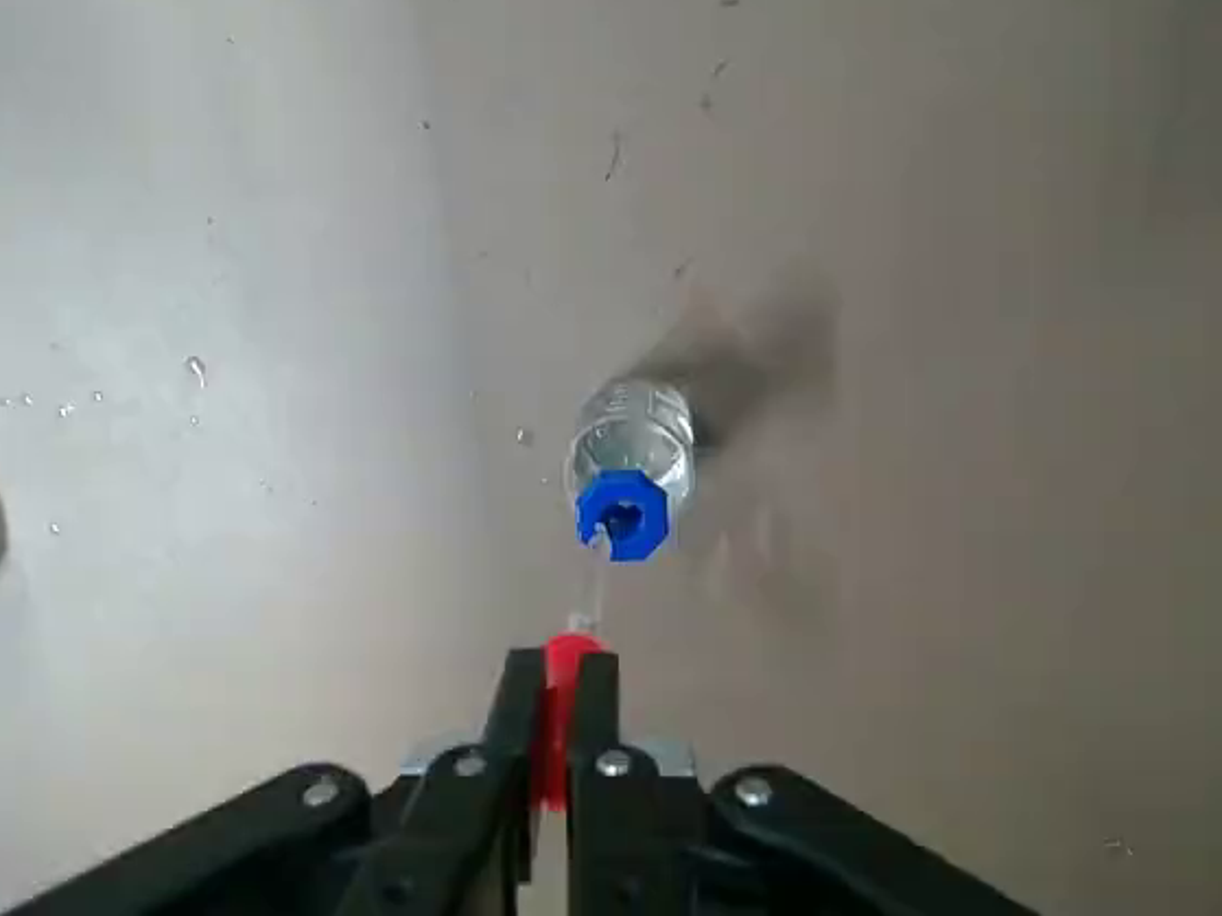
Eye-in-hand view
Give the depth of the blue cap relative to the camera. I'd estimate 31.9 cm.
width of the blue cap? Around 3.3 cm across.
